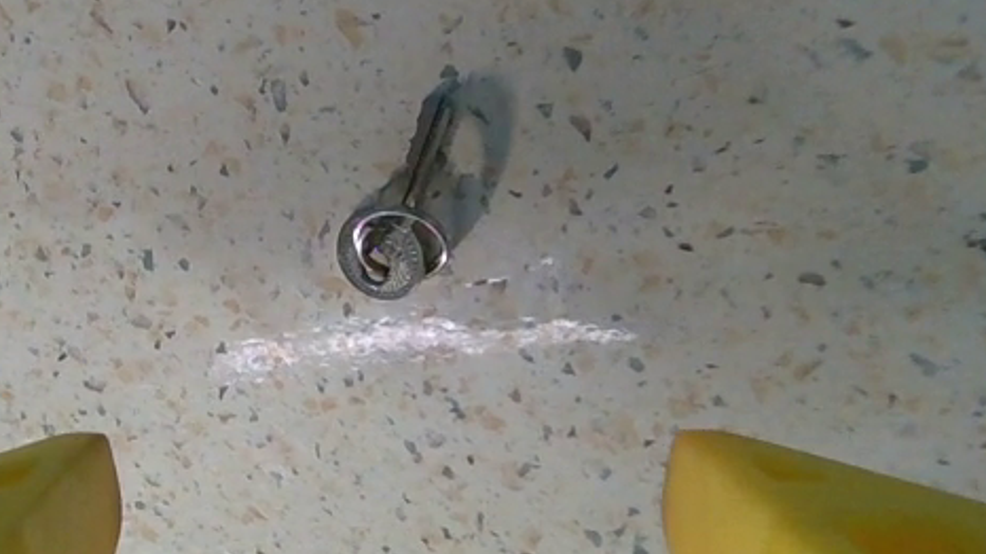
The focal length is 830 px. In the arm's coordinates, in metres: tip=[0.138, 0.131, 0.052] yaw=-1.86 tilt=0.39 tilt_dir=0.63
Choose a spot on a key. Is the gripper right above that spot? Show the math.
Key: at (390, 246)
Going straight down, the gripper lands at: (472, 324)
Offset right in the image ≈ -0.012 m
Offset up in the image ≈ 0.013 m
Image right, in the arm's axes = (cos(yaw), sin(yaw)) = (cos(-1.86), sin(-1.86)) = (-0.285, -0.958)
Image up, in the arm's axes = (-sin(yaw), cos(yaw)) = (0.958, -0.285)
Move = offset right · image right + offset up · image up = -0.012 · (-0.285, -0.958) + 0.013 · (0.958, -0.285) = (0.016, 0.008) m
New position = tip + move = (0.138, 0.131) + (0.016, 0.008) = (0.154, 0.139) m
Length of the move = √(0.016² + 0.008²) = 0.018 m
Lined up (within 0.02 m)? 0.018 < 0.02, so yes
